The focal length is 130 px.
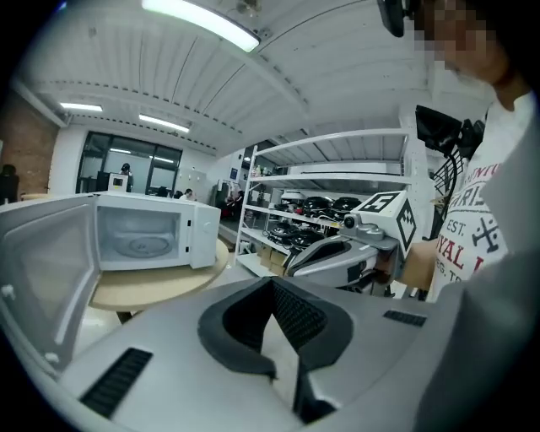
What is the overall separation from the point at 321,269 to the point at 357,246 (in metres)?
0.066

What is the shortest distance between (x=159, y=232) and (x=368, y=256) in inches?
29.98

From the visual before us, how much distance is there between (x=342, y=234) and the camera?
7.98 inches

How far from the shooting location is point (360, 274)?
0.128 metres

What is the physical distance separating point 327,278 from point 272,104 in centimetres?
285.7

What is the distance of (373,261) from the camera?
0.129 metres

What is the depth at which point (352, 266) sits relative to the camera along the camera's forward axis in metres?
0.126

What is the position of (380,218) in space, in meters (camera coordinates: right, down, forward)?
(0.153, 0.005, 0.143)

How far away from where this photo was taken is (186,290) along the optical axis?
394 millimetres

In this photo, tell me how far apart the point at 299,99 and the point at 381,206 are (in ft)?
8.139

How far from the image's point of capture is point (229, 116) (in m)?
2.447

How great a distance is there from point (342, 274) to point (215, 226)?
0.517m

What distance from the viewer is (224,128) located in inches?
117.37

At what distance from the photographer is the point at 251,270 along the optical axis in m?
2.102

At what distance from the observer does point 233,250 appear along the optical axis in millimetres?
2761

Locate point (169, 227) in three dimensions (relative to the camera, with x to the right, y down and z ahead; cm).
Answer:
(-49.6, 6.0, 53.1)

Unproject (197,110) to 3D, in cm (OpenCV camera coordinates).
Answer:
(-166.9, -239.2, 218.8)

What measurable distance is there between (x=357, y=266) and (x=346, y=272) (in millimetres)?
16
